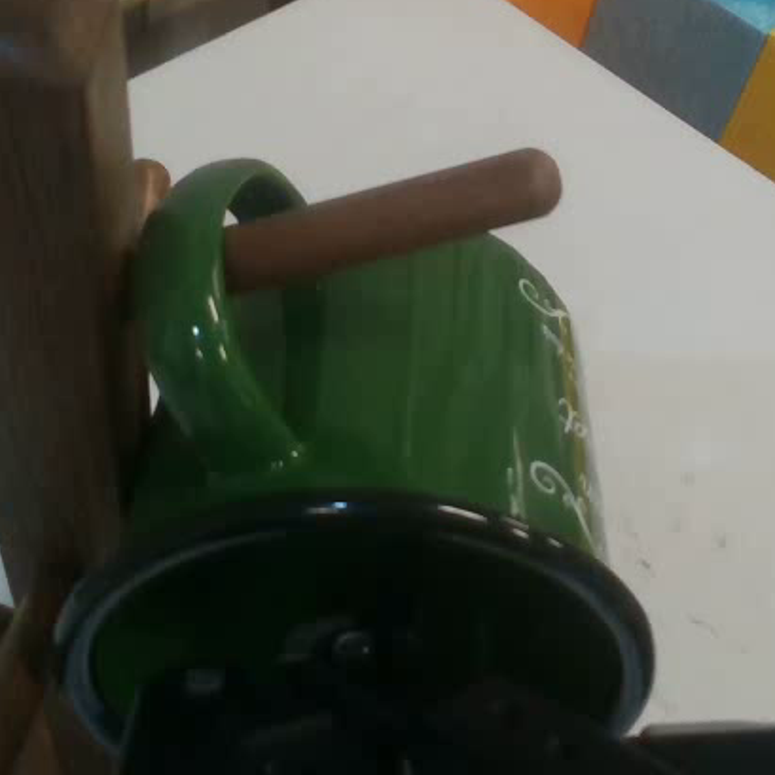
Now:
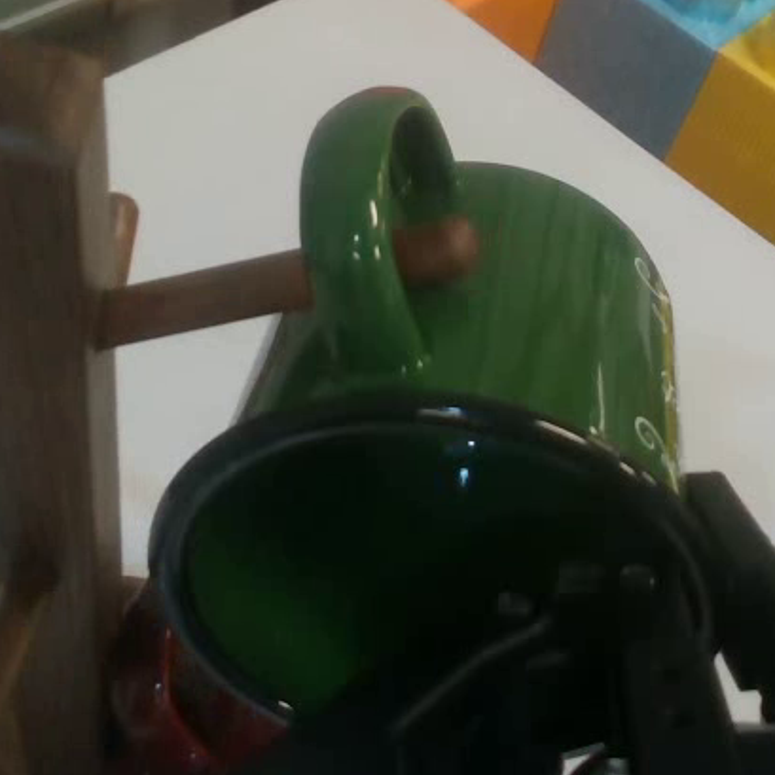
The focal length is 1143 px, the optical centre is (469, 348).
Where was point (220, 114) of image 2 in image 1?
[258, 108]
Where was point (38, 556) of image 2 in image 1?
[66, 561]
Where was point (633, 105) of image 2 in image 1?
[681, 93]
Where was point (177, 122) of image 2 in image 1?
[213, 117]
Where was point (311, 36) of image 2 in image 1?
[349, 27]
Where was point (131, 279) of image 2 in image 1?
hidden
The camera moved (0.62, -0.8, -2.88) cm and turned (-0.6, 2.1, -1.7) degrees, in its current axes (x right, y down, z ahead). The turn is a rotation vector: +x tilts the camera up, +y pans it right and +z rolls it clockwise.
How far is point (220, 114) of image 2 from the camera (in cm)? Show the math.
In image 1: (258, 108)
Lens distortion: small
Without the rotation = (258, 108) rotated by (0.6, -2.1, 1.7) degrees = (221, 87)
Shift in y = 87 - 114 = -27 px
Pixels from centre = 87 - 348 = -261 px
Depth = (focal length * move down - pixels from centre * move ahead) / shift = (1143 * (-0.8) - (-261) * (-2.88)) / (-27) = (-914.4 - 751.68) / (-27) = -1666.08 / (-27) = 61.7 cm
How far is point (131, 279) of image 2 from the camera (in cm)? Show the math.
In image 1: hidden, so can't triangulate
Depth: about 53.5 cm
